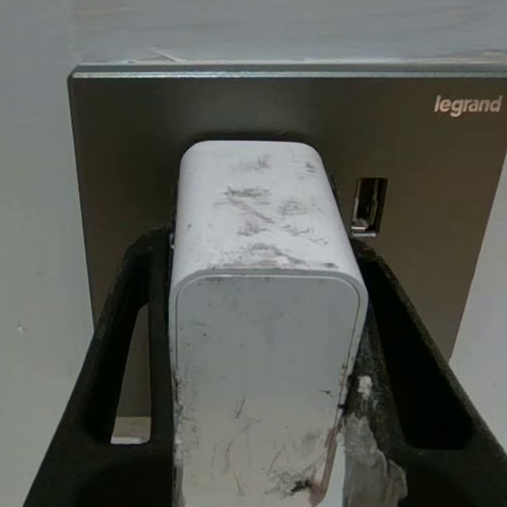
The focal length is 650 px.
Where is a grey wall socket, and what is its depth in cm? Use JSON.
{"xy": [294, 113], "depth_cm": 12.0}
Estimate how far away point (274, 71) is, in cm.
11.7
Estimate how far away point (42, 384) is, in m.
0.169
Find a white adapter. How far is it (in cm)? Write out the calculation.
Position in the image: (267, 330)
Opposite edges: (170, 339), (360, 339)
Apparent size = 360 - 170 = 190 px
True size ≈ 3.0 cm
Depth = focal length * true size / apparent size = 650 * 3.0 / 190 = 10.3 cm
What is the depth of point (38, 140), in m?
0.133
